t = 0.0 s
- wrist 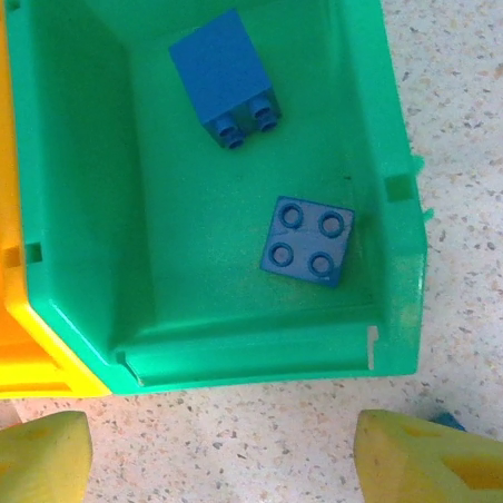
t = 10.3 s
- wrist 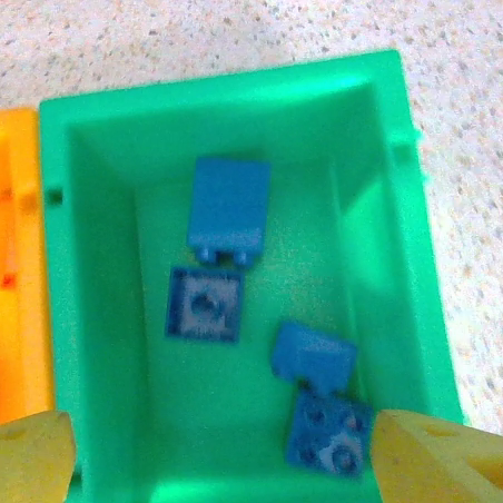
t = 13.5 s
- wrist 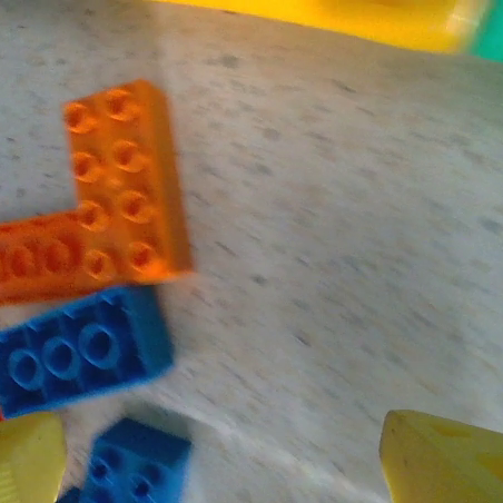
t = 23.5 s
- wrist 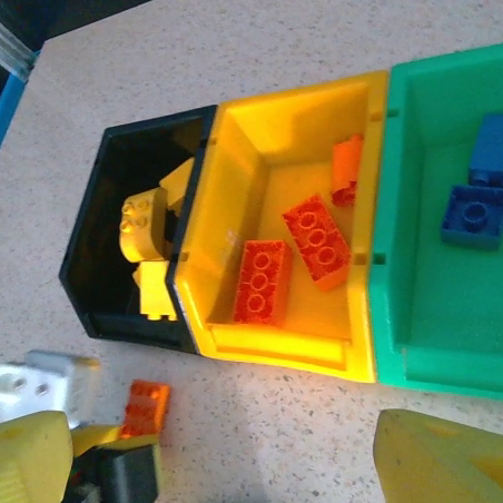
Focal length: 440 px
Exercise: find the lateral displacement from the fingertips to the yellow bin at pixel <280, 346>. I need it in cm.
right 3.9 cm
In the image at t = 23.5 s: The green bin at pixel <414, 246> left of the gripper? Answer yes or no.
no
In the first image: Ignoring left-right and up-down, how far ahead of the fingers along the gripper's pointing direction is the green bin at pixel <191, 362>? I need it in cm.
around 6.5 cm
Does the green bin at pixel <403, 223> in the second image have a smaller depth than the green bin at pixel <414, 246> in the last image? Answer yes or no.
yes
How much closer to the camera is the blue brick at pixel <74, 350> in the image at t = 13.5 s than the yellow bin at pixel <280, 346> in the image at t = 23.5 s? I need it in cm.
12.7 cm
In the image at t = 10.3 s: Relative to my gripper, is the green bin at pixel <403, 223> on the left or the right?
right
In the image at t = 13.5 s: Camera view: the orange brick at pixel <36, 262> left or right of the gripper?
left
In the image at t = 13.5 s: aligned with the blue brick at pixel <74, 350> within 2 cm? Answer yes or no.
no
